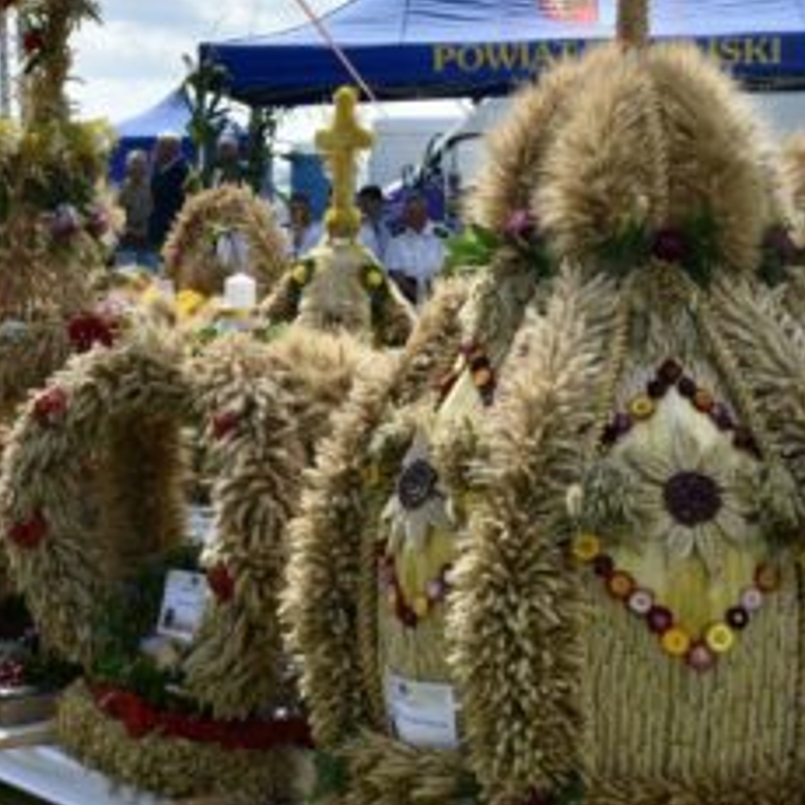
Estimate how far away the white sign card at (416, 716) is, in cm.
445.9
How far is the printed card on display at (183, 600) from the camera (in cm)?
567.2
